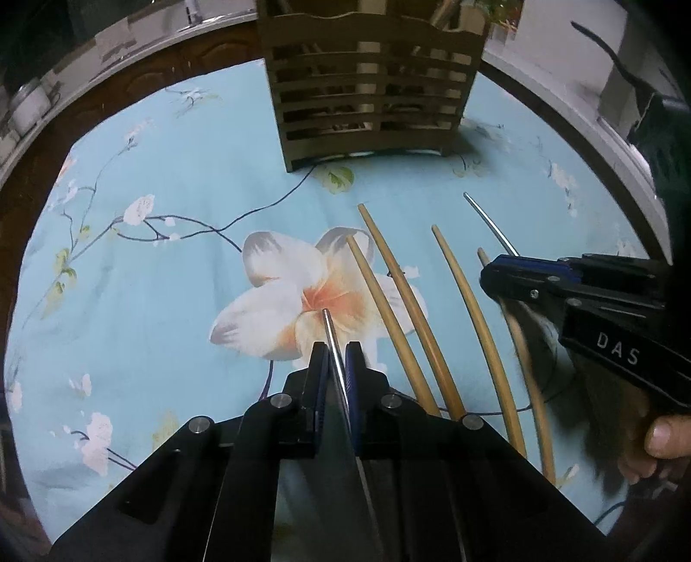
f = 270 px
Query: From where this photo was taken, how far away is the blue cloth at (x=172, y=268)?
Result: The blue cloth at (x=172, y=268) lies at roughly 5.8 in from the camera.
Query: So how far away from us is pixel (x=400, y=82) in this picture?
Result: Looking through the camera, pixel (x=400, y=82) is about 5.3 in away.
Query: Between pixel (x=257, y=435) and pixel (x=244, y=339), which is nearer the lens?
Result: Comparing pixel (x=244, y=339) with pixel (x=257, y=435), the nearer to the camera is pixel (x=257, y=435).
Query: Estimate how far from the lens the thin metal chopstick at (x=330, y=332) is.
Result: The photo places the thin metal chopstick at (x=330, y=332) at a depth of 5.2 in.
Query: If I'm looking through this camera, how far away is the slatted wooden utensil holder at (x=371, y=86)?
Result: The slatted wooden utensil holder at (x=371, y=86) has a depth from the camera of 5.4 in.
